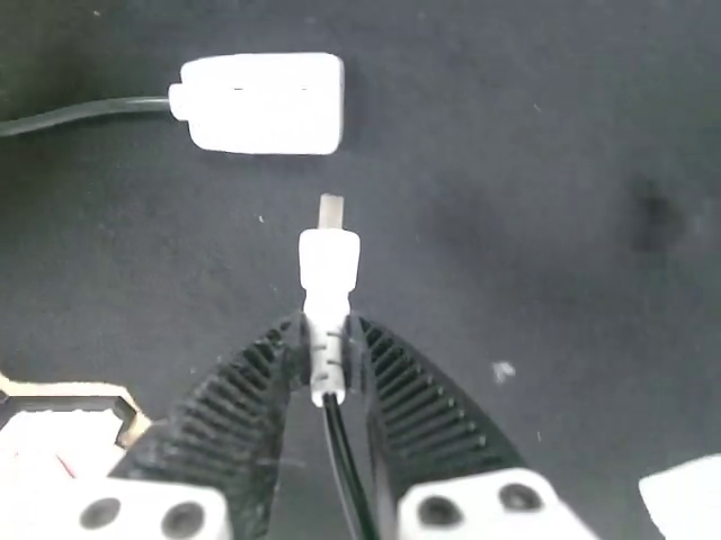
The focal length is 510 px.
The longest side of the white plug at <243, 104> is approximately 0.058 meters.
